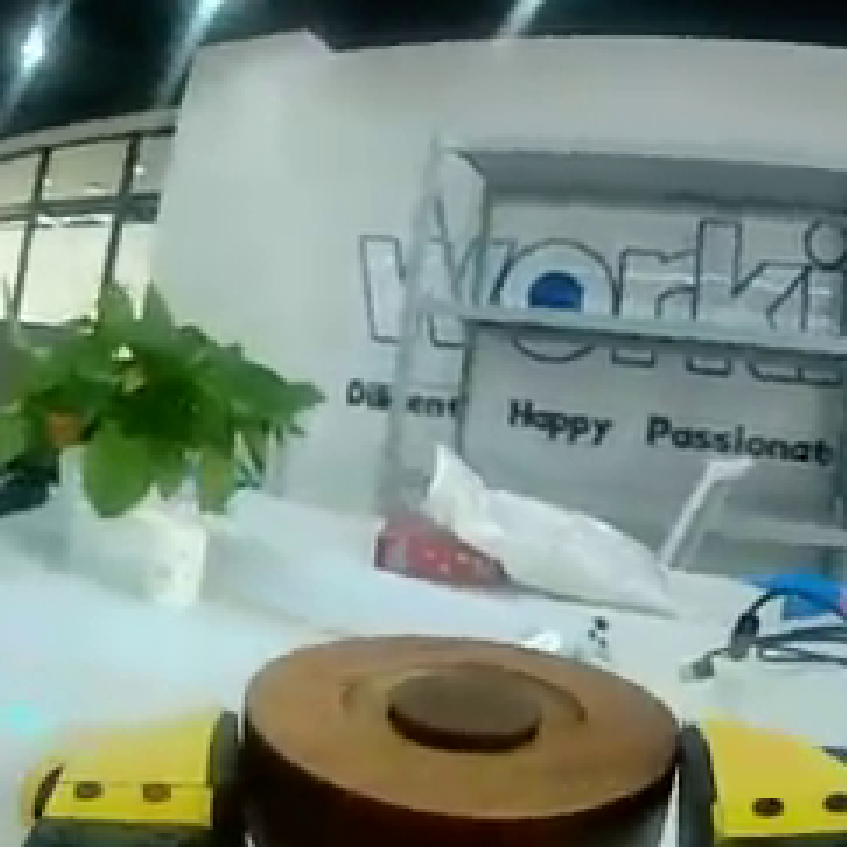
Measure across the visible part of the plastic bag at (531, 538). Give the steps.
True size: about 32.4 cm
Endpoints: (429, 490), (673, 606)
Size in pixels = sqrt((673 - 429)^2 + (606 - 490)^2) = 270 px
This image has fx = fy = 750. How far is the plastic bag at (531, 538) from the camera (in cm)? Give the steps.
Depth = focal length * true size / size in pixels = 750 * 32.4 / 270 = 90.0 cm
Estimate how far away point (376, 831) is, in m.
0.08
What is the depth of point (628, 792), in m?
0.09
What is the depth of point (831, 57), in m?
2.78
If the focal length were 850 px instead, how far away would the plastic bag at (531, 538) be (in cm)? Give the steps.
Depth = focal length * true size / size in pixels = 850 * 32.4 / 270 = 102.0 cm
